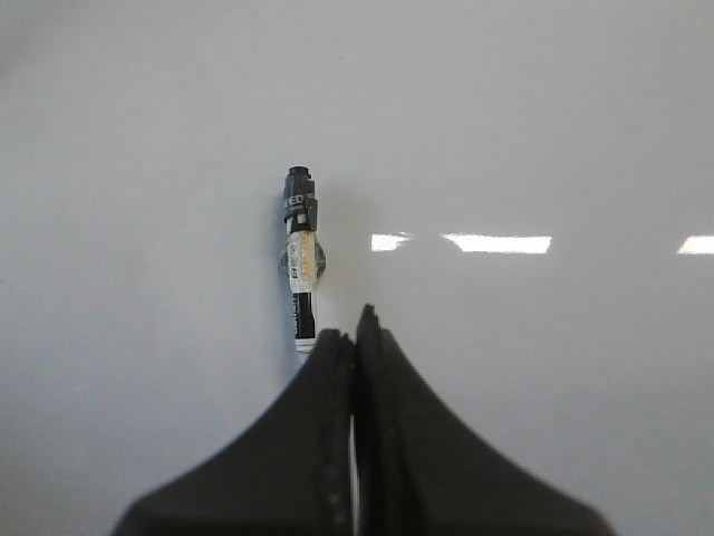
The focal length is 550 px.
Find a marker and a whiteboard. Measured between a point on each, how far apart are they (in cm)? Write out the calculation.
Marker: at (299, 262), depth ≈ 34.2 cm
Whiteboard: at (536, 124), depth ≈ 38.1 cm
Gap across the image ≈ 18.6 cm
Depth gap = 38.1 − 34.2 = 3.9 cm
Distance = √(gap across the image² + depth gap²) = √(18.6² + 3.9²) = 19.0 cm
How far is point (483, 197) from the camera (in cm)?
37.5
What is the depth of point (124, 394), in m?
0.354
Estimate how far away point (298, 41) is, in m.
0.380
